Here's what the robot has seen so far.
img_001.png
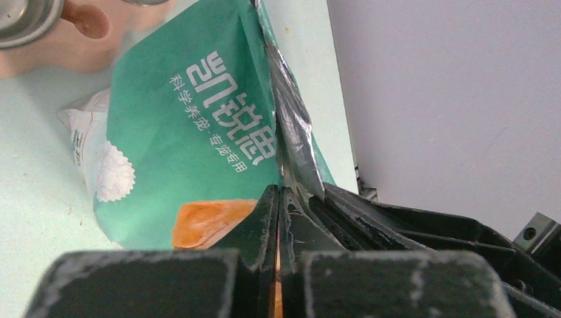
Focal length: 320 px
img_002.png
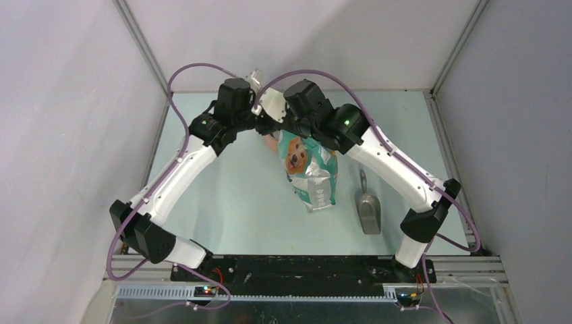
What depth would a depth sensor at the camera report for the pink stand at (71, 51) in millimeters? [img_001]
322 millimeters
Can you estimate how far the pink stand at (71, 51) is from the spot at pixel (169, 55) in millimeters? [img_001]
255 millimeters
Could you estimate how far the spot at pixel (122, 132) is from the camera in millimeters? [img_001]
163 millimeters
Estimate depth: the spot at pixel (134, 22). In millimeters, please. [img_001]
376 millimeters
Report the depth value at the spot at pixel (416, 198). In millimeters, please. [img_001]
792 millimeters
